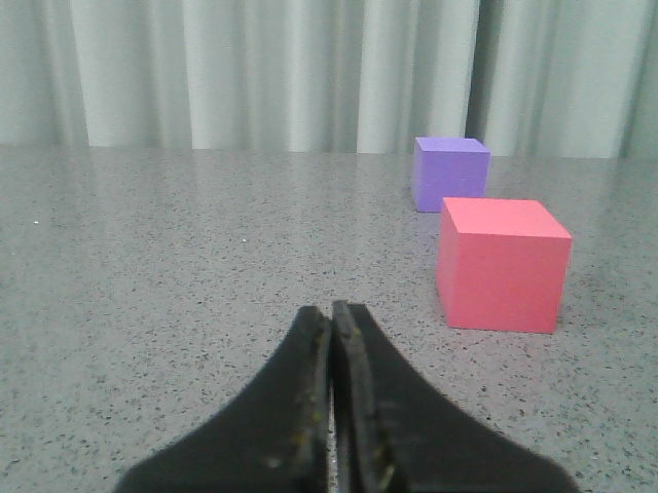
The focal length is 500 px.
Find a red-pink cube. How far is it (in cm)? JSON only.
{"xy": [504, 249], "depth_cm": 27.1}
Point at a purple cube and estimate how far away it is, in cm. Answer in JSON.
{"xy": [450, 164], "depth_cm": 45.3}
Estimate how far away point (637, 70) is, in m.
0.656
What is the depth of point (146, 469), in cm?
5.8
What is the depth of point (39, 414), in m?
0.223
